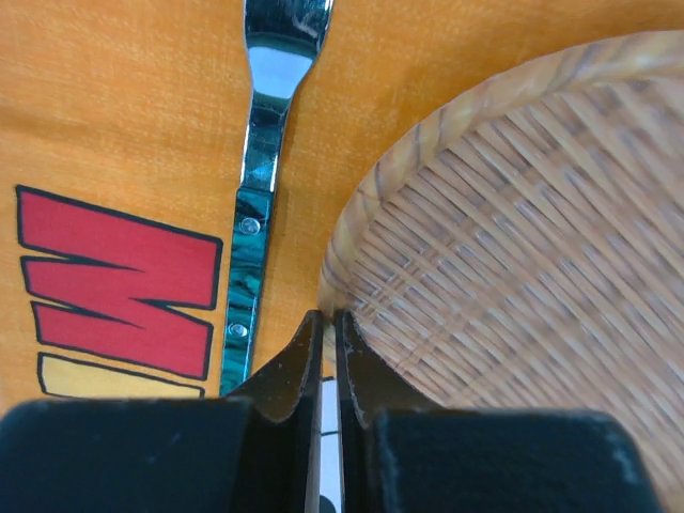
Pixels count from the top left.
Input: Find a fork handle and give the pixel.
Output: (244, 278)
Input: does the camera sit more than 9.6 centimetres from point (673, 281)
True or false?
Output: true
